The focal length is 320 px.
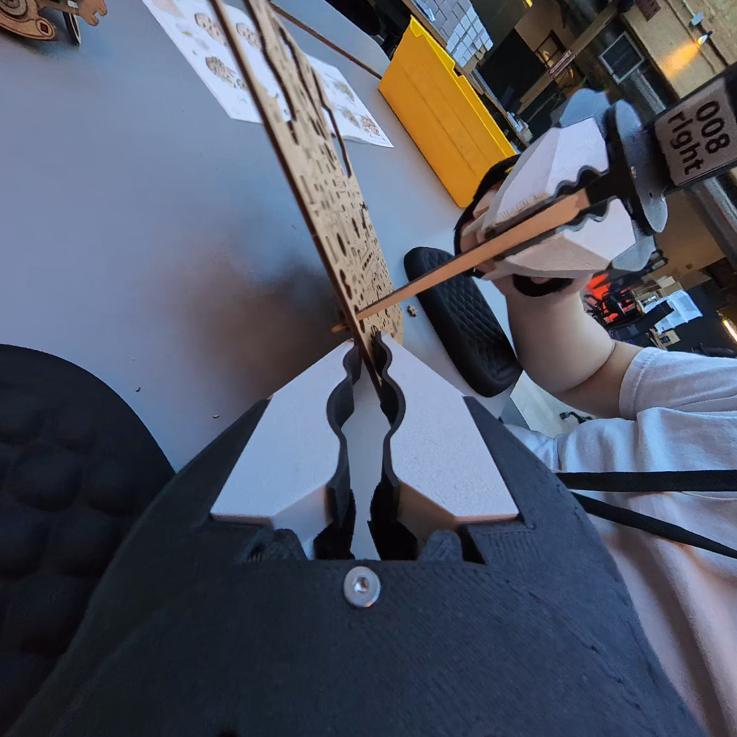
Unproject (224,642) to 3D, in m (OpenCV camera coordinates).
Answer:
(-0.020, 0.039, 0.045)

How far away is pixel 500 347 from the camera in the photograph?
365 mm

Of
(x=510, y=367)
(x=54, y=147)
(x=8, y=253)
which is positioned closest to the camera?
(x=8, y=253)

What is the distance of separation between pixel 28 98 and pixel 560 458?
474 mm

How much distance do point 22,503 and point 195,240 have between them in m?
0.14

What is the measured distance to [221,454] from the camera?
7.9 cm

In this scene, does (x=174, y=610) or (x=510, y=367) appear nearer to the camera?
(x=174, y=610)

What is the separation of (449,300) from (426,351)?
0.235 ft

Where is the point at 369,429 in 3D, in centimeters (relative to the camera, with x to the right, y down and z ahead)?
(0.1, 3.9, 20.6)

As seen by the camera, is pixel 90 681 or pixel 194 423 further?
pixel 194 423

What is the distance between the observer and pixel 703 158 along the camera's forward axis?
167mm

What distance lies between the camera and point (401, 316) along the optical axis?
0.23 meters

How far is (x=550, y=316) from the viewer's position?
1.087 ft

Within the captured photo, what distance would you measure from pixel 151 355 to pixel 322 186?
0.341ft

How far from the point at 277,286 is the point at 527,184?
150mm

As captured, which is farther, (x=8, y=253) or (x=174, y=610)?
(x=8, y=253)

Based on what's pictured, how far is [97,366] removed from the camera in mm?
127

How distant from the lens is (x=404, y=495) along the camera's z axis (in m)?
0.07

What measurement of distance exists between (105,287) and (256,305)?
70 mm

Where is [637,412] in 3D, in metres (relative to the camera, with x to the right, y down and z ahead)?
(0.309, 0.049, 0.359)

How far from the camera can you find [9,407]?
0.310 ft

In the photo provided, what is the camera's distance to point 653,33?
190.80 inches

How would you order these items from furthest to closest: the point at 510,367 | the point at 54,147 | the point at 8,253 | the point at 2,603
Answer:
1. the point at 510,367
2. the point at 54,147
3. the point at 8,253
4. the point at 2,603
